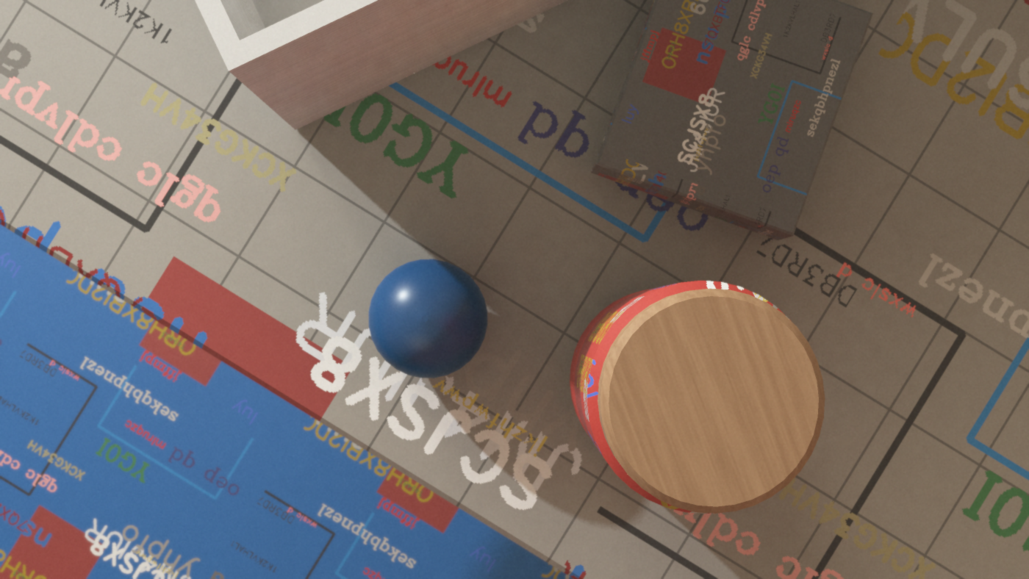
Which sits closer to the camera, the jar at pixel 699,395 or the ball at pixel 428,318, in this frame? The jar
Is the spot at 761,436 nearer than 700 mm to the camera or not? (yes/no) Yes
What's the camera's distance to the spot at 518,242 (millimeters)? 504 mm
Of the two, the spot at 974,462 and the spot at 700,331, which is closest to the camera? The spot at 700,331
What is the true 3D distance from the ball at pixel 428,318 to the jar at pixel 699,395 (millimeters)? 122 mm
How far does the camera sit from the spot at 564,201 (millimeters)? 504 mm
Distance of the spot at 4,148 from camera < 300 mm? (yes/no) No
